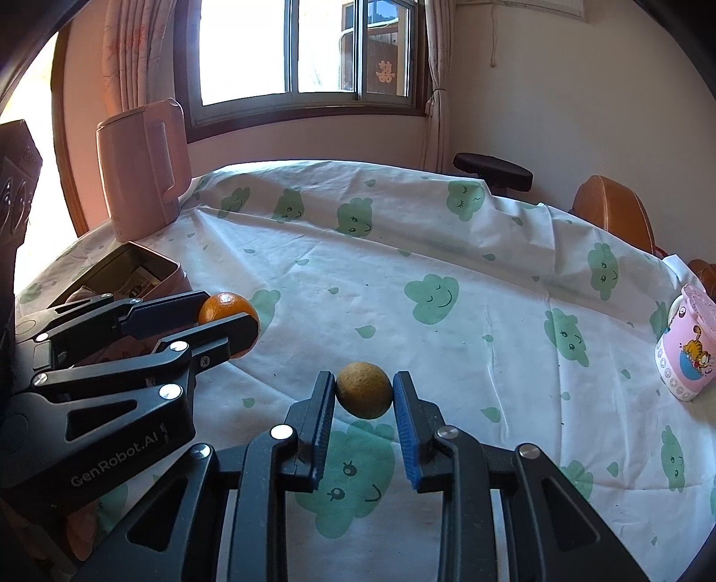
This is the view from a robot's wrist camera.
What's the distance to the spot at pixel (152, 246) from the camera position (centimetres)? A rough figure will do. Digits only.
30

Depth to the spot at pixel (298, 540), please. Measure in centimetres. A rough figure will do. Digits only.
9

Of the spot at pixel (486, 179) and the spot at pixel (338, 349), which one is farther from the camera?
spot at pixel (486, 179)

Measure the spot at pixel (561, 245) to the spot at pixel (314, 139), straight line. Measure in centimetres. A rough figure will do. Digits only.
141

